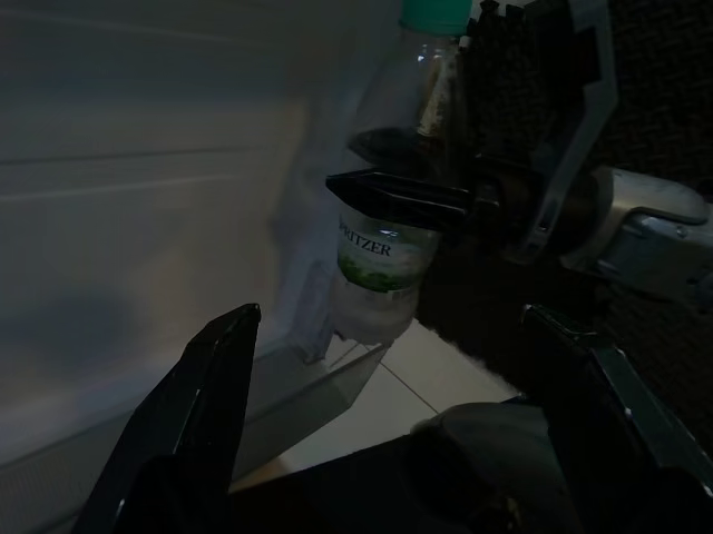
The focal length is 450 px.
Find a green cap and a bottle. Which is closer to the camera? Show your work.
Green cap: pixel (449, 21), depth ≈ 19.3 cm
Bottle: pixel (384, 256), depth ≈ 25.5 cm
Compare the depths: 19.3 < 25.5
Closer to the camera: green cap
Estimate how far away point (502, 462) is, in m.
0.404
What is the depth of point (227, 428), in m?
0.084
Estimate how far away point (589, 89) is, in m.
0.196
